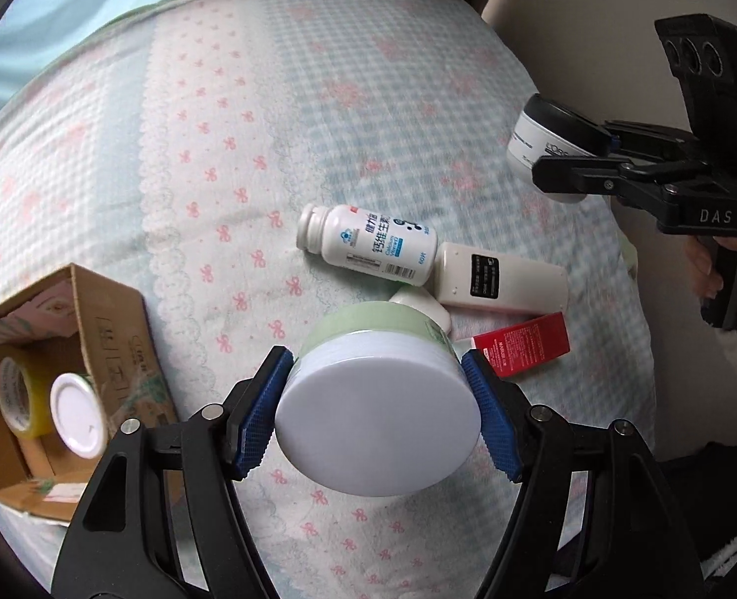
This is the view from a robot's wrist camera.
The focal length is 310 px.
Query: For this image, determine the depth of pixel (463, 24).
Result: about 13.8 inches
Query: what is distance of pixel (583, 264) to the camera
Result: about 12.5 inches
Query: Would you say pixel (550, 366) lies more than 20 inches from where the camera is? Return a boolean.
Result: false
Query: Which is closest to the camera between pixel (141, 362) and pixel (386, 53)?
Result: pixel (141, 362)
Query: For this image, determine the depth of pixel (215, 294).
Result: about 9.3 inches
